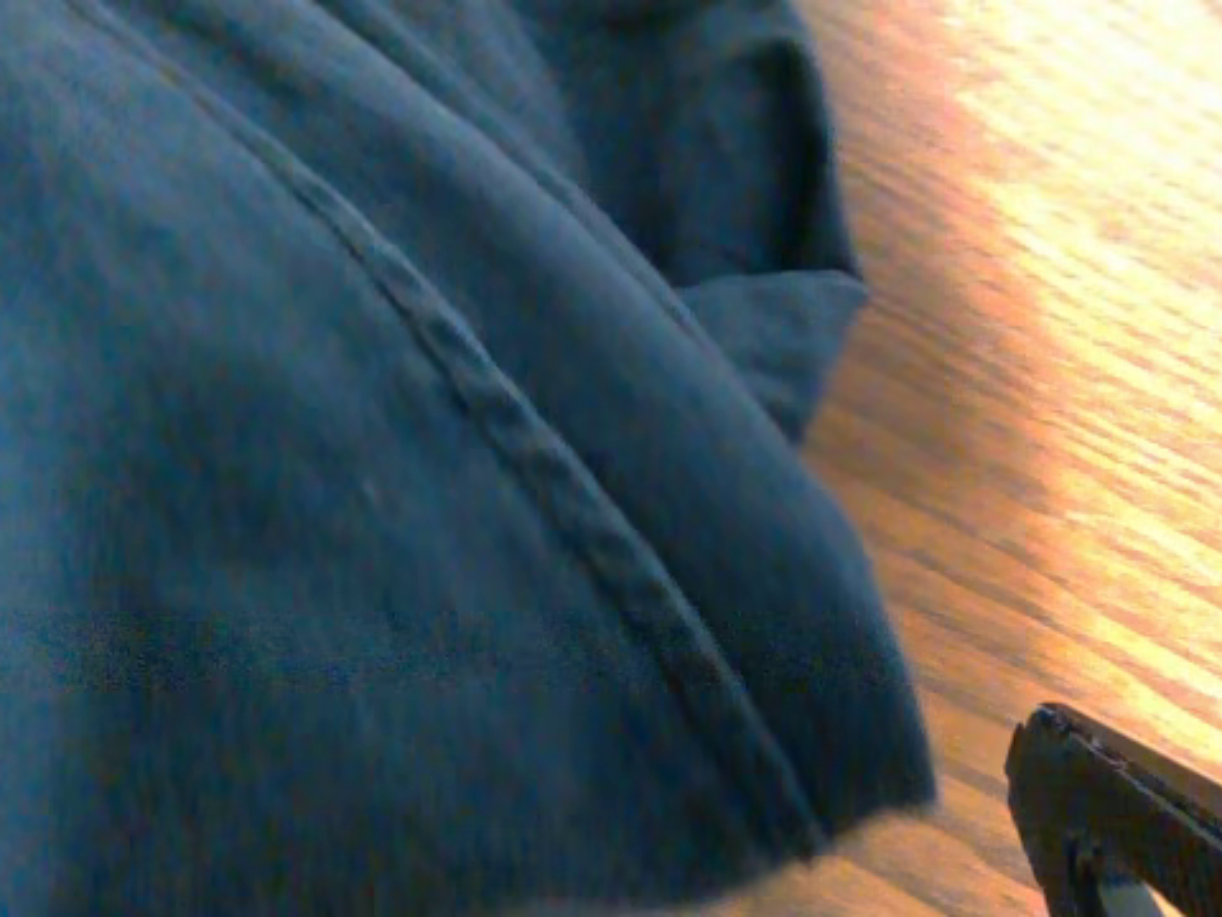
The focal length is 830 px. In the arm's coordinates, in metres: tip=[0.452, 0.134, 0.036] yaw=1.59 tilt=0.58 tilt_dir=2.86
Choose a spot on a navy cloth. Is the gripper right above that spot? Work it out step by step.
Navy cloth: at (344, 599)
Spot straight below the gripper: (574, 695)
Gap right in the picture ≈ -0.037 m
Gap up in the picture ≈ 0.015 m
Picture right, in the arm's axes = (cos(yaw), sin(yaw)) = (cos(1.59), sin(1.59)) = (-0.019, 1.000)
Picture up, in the arm's axes = (-sin(yaw), cos(yaw)) = (-1.000, -0.019)
Move = gap right × picture right + gap up × picture up = -0.037 × (-0.019, 1.000) + 0.015 × (-1.000, -0.019) = (-0.014, -0.037) m
Target = tip + move = (0.452, 0.134) + (-0.014, -0.037) = (0.438, 0.097) m
Distance to move = √((-0.014)² + (-0.037)²) = 0.040 m
Lined up (within 0.02 m)? 0.040 ≥ 0.02, so no
